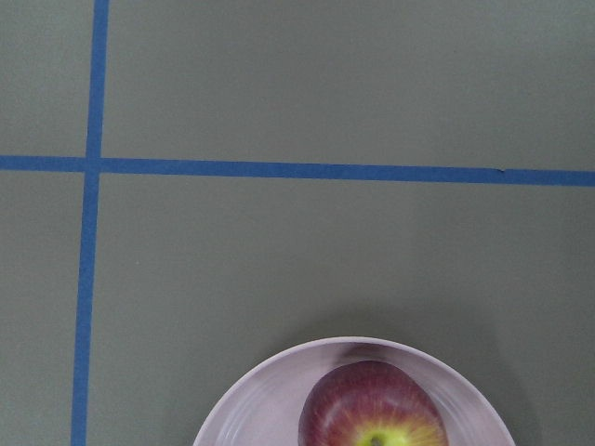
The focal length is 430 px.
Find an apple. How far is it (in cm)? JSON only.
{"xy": [366, 403], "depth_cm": 21.1}
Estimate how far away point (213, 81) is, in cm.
28.7
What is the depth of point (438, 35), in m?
0.285
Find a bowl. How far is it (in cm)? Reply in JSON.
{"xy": [257, 413], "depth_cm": 26.9}
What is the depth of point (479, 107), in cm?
28.3
